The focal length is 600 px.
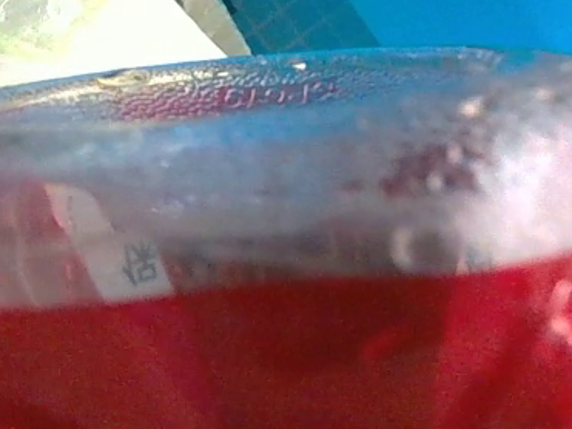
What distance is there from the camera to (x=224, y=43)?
1.630 ft

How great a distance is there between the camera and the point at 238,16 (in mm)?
666

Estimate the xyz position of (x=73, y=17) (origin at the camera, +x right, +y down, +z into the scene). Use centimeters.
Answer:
(-11.1, -10.2, 30.5)

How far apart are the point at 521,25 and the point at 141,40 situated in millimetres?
444

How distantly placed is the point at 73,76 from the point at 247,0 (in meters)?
0.373

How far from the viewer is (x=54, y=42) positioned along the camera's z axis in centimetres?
31.0

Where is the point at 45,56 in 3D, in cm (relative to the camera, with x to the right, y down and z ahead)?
(-13.0, -8.5, 31.5)

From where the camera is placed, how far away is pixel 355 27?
2.118 feet

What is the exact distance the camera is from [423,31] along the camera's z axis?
63.3 cm

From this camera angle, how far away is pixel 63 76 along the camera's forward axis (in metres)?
0.336

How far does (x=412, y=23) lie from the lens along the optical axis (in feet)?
2.081

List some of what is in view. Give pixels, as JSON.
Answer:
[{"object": "red band", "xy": [239, 329]}]

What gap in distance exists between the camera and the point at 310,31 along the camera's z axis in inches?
25.78
